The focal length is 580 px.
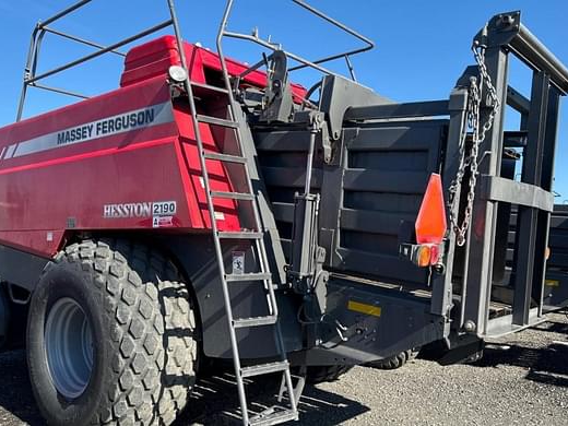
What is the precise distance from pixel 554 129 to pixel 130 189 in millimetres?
2999

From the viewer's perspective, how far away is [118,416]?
337 centimetres

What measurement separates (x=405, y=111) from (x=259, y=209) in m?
1.05

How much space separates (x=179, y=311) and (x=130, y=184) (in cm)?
91

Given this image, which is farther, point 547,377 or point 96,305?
point 547,377

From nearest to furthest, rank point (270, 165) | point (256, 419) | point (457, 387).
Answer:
1. point (256, 419)
2. point (270, 165)
3. point (457, 387)

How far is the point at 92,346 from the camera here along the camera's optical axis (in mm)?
3723

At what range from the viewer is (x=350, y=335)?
341 cm

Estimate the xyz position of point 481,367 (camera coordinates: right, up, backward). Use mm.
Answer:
(2148, -1687, -6467)

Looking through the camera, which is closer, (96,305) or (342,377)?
(96,305)

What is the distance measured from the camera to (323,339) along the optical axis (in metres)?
3.54

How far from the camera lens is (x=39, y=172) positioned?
4.68 m

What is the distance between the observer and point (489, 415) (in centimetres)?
474

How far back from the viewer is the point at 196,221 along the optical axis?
3427 mm

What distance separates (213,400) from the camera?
4.73 meters

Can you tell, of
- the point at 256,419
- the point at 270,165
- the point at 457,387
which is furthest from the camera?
the point at 457,387

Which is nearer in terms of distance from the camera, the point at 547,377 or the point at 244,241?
the point at 244,241

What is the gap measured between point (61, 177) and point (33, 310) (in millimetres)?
1022

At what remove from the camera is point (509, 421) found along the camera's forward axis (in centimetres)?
464

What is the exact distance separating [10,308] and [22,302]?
0.23m

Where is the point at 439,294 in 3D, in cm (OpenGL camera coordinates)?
(79, -41, -299)

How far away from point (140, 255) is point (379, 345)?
5.23 ft

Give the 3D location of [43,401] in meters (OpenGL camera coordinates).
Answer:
(-1.65, -1.29, -3.92)
